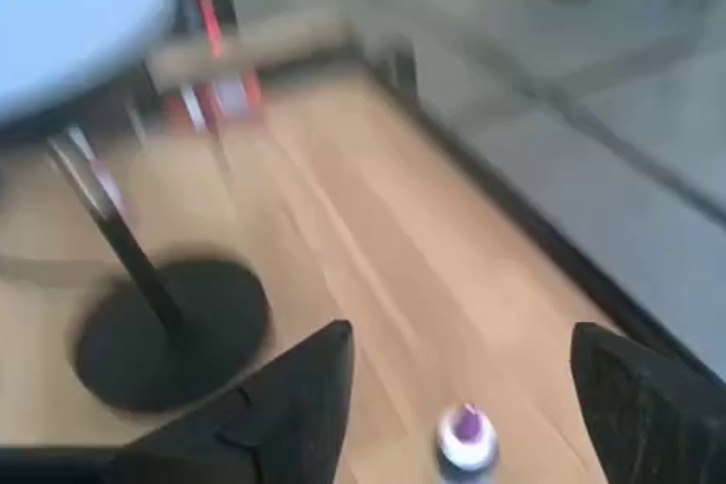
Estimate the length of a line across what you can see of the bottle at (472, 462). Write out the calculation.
Real size ≈ 3.0 cm
Edges: (437, 462), (495, 462)
Size in the image = 495 - 437 = 58 px
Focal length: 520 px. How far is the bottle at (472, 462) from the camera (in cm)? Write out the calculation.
Depth = focal length · real size / size in the image = 520 · 3.0 / 58 = 26.9 cm
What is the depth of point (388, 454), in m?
0.350
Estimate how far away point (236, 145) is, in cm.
61.0
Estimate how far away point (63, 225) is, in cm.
52.0
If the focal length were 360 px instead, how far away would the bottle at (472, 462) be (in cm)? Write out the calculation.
Depth = focal length · real size / size in the image = 360 · 3.0 / 58 = 18.6 cm
